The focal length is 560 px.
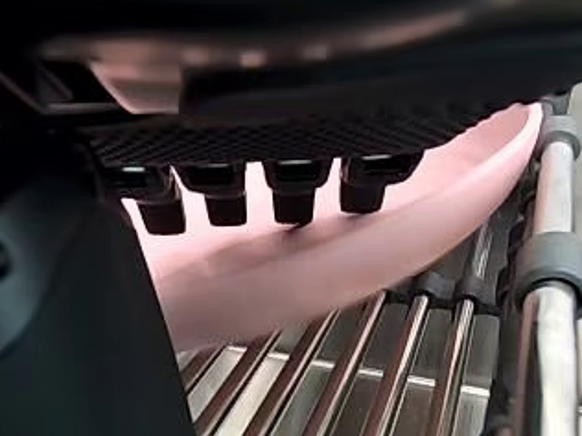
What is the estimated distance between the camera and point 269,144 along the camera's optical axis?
0.07 meters

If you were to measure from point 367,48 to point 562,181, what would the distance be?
9.2 cm

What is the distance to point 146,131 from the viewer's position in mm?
65

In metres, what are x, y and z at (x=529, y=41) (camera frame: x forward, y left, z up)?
(0.052, -0.021, 0.015)

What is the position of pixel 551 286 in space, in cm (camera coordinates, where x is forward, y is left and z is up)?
(9.6, -4.5, -1.2)

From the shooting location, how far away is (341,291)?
112mm

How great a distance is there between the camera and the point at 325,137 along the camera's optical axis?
0.07 m

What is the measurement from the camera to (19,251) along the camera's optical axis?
0.156ft

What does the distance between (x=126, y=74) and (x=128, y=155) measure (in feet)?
0.06

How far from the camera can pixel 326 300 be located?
111 mm

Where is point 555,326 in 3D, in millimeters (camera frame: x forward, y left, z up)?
(87, -42, -17)

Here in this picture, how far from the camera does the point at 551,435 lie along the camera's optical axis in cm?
6.8

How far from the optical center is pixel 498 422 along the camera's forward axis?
80 millimetres

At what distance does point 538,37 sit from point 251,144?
1.35 inches

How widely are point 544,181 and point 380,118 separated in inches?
3.09

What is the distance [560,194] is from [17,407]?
112 mm

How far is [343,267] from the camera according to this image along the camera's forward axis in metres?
0.11
